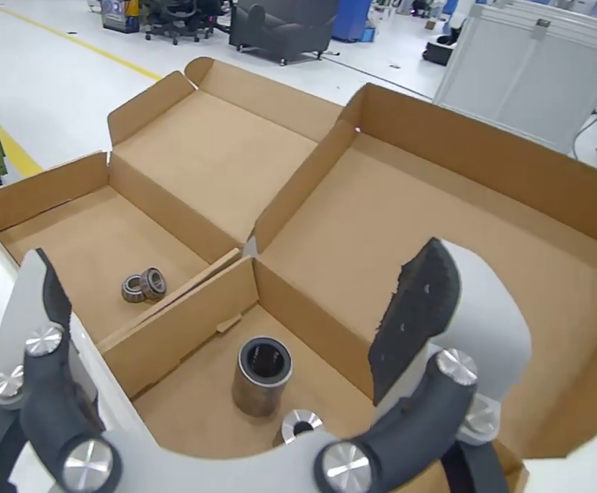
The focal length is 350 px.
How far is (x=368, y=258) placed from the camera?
0.383m

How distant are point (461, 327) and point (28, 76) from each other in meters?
3.118

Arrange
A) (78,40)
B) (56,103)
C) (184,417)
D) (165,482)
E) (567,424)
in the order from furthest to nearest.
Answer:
(78,40), (56,103), (184,417), (567,424), (165,482)

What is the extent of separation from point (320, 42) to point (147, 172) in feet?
11.501

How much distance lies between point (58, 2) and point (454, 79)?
16.373 ft

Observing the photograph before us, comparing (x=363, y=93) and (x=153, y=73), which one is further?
(x=153, y=73)

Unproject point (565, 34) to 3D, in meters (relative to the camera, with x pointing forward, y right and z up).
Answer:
(2.150, 1.611, 1.265)

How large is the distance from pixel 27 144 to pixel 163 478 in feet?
6.954

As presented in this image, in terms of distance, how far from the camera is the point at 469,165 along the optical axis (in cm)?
37.8

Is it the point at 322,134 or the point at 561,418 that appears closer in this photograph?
the point at 561,418

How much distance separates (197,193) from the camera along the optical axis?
0.469 m

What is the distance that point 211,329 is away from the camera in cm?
38.7

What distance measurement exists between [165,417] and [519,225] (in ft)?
1.291

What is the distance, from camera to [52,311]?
0.083 m

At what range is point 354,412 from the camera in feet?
1.217

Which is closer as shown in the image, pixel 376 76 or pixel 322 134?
pixel 322 134

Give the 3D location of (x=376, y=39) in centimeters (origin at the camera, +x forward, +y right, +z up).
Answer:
(486.9, 110.2, 291.4)

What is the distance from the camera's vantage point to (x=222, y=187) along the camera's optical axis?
47.5 cm

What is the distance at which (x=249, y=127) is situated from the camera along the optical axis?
54.2cm

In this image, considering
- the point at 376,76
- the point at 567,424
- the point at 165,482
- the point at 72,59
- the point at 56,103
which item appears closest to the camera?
the point at 165,482

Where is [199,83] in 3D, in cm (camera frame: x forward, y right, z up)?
(60.1, -18.3, 30.2)

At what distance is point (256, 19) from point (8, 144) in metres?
2.493

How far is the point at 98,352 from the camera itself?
0.865 feet
